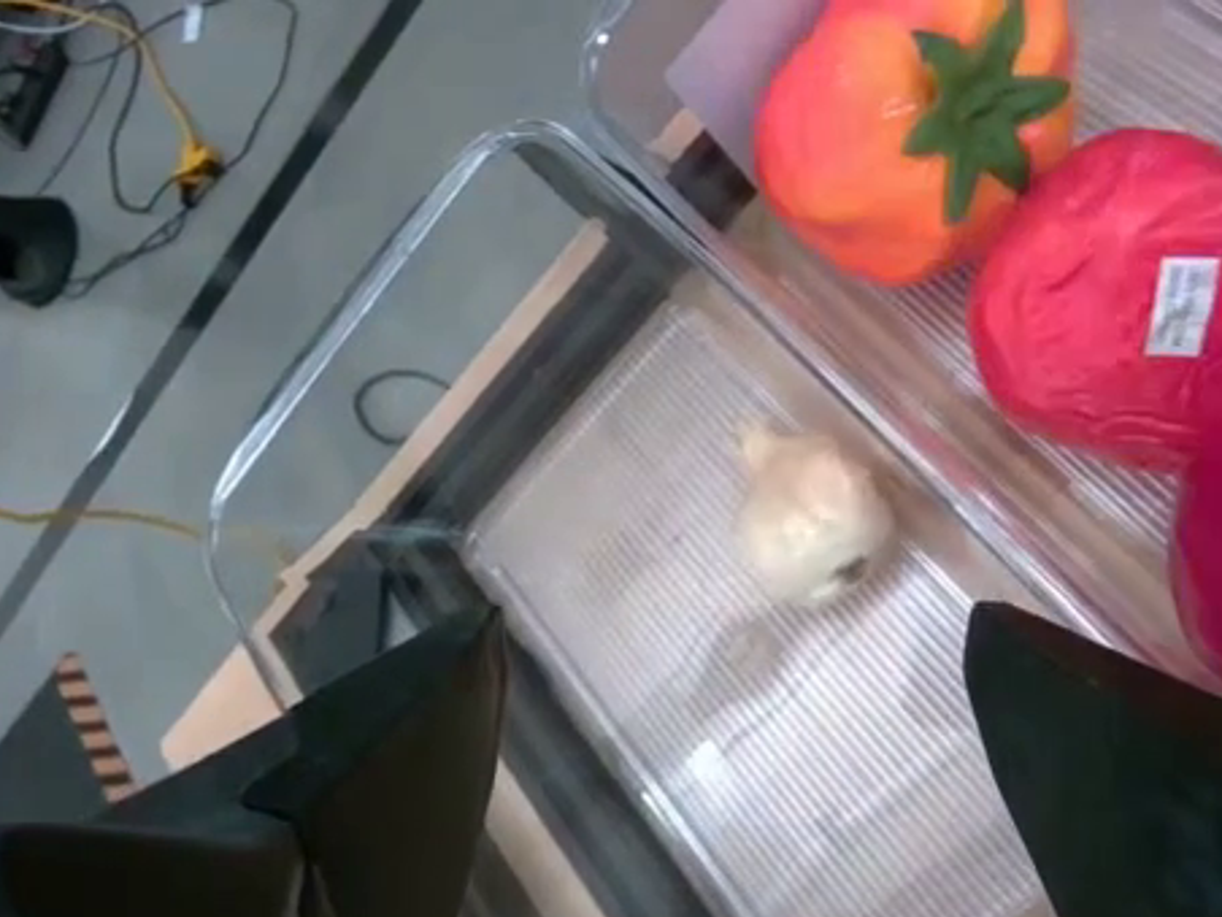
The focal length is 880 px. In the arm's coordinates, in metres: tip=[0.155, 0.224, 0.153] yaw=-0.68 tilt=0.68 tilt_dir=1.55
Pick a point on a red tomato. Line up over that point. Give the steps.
Red tomato: at (1182, 282)
Going straight down, the gripper lands at: (942, 649)
Offset right in the picture: about 0.062 m
Offset up in the picture: about 0.072 m
Picture right, in the arm's axes = (cos(yaw), sin(yaw)) = (cos(-0.68), sin(-0.68)) = (0.778, -0.629)
Picture up, in the arm's axes = (-sin(yaw), cos(yaw)) = (0.629, 0.778)
Move = offset right * picture right + offset up * picture up = 0.062 * (0.778, -0.629) + 0.072 * (0.629, 0.778) = (0.094, 0.017) m
Target = tip + move = (0.155, 0.224) + (0.094, 0.017) = (0.249, 0.241) m
Length of the move = sqrt(0.094^2 + 0.017^2) = 0.096 m
Lined up already (within 0.02 m)? 0.096 >= 0.02, so no
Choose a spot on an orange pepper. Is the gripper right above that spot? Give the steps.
Orange pepper: at (912, 123)
Going straight down, the gripper lands at: (942, 649)
Offset right in the picture: about 0.013 m, ignoring height (the point only appears left of the landing spot because of the viewpoint)
Offset up in the picture: about 0.119 m
Picture right, in the arm's axes = (cos(yaw), sin(yaw)) = (cos(-0.68), sin(-0.68)) = (0.778, -0.629)
Picture up, in the arm's axes = (-sin(yaw), cos(yaw)) = (0.629, 0.778)
Move = offset right * picture right + offset up * picture up = 0.013 * (0.778, -0.629) + 0.119 * (0.629, 0.778) = (0.085, 0.084) m
Target = tip + move = (0.155, 0.224) + (0.085, 0.084) = (0.240, 0.308) m
Length of the move = sqrt(0.085^2 + 0.084^2) = 0.120 m
Lined up (within 0.02 m)? 0.120 >= 0.02, so no
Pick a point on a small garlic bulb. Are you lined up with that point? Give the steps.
Small garlic bulb: at (817, 515)
Going straight down, the gripper lands at: (942, 649)
Offset right in the picture: about -0.024 m
Offset up in the picture: about 0.036 m
Picture right, in the arm's axes = (cos(yaw), sin(yaw)) = (cos(-0.68), sin(-0.68)) = (0.778, -0.629)
Picture up, in the arm's axes = (-sin(yaw), cos(yaw)) = (0.629, 0.778)
Move = offset right * picture right + offset up * picture up = -0.024 * (0.778, -0.629) + 0.036 * (0.629, 0.778) = (0.004, 0.043) m
Target = tip + move = (0.155, 0.224) + (0.004, 0.043) = (0.159, 0.267) m
Length of the move = sqrt(0.004^2 + 0.043^2) = 0.043 m
Lined up (within 0.02 m)? 0.043 >= 0.02, so no
